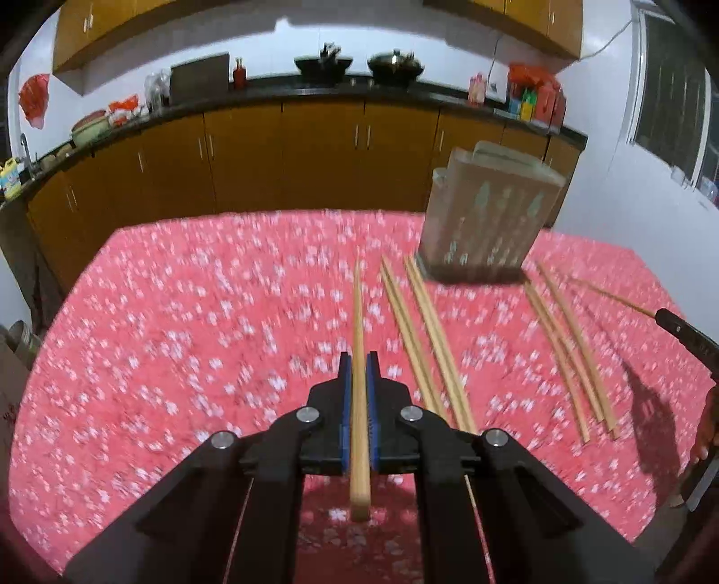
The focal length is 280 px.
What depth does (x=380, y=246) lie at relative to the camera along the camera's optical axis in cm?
33.8

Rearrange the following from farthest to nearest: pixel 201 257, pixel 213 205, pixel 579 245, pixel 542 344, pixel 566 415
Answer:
pixel 213 205, pixel 579 245, pixel 201 257, pixel 542 344, pixel 566 415

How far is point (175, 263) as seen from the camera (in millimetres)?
290

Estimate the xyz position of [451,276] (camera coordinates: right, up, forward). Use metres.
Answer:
(0.105, 0.018, 0.298)

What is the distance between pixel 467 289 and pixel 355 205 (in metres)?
1.27

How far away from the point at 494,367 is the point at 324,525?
0.623 ft

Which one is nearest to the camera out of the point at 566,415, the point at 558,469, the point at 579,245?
the point at 558,469

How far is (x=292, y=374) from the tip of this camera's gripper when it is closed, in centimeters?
9.6

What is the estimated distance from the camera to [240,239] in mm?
330

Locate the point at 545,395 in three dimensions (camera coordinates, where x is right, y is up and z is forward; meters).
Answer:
(0.174, -0.095, 0.200)

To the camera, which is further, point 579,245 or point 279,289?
point 579,245

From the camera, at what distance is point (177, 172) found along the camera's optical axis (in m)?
1.11

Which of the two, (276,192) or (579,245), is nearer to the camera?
(579,245)

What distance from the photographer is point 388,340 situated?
0.786 feet

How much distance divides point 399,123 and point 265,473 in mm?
1430

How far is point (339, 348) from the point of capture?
22.8 cm

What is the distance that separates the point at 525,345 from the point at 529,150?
5.452 feet

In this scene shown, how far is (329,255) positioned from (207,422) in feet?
0.72

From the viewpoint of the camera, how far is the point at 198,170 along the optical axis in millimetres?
1139

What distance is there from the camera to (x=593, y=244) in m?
0.45

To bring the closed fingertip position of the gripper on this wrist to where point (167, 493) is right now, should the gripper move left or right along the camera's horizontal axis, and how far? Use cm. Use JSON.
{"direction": "left", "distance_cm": 4.4}

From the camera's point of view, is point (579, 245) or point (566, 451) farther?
point (579, 245)

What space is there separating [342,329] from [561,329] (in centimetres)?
25.1

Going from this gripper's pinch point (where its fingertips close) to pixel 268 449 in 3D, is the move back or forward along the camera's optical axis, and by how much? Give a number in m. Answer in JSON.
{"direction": "back", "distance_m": 0.072}

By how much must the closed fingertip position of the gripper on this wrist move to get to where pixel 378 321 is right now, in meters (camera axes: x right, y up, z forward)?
(0.019, 0.009, 0.123)

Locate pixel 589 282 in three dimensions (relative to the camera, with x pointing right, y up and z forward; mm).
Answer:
(381, 17, 337)

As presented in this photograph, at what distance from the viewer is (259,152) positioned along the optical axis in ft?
3.79
